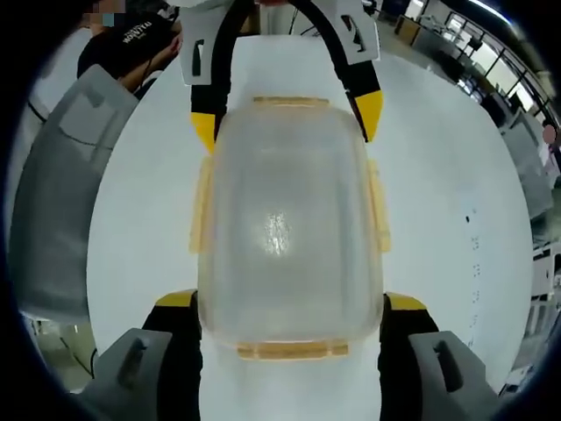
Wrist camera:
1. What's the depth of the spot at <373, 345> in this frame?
Approx. 0.142 metres.
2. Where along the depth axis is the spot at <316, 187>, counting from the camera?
Approx. 0.109 metres.
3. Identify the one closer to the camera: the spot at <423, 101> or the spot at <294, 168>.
The spot at <294, 168>.
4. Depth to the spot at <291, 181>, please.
Approx. 0.111 metres.
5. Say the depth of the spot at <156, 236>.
Approx. 0.168 metres.
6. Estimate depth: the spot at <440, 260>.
Approx. 0.168 metres.
